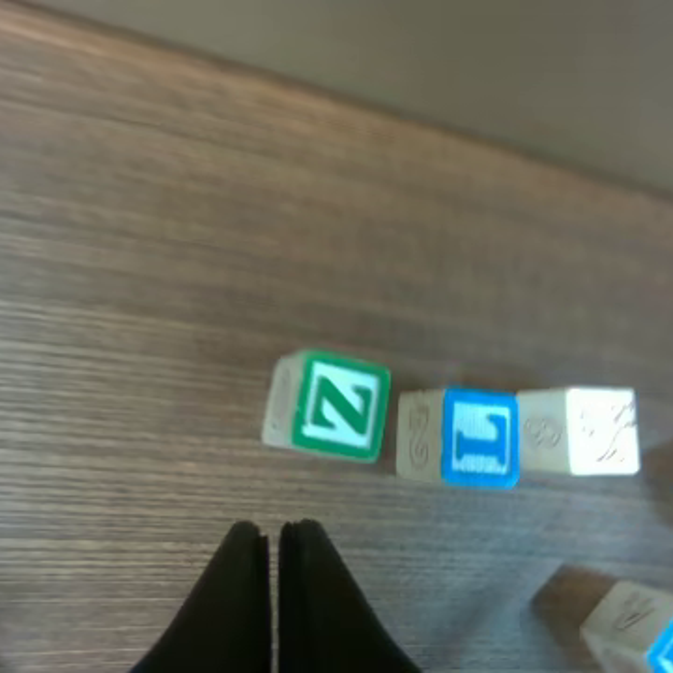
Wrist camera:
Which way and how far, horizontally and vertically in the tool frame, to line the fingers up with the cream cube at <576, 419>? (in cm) right by 10.4, then down by 4.8
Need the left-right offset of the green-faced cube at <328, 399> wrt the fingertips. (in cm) right by 1.4
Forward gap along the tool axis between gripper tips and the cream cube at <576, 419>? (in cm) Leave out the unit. 10.9
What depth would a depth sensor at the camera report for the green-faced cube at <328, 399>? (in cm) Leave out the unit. 18.7
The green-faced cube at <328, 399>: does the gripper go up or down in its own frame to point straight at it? down
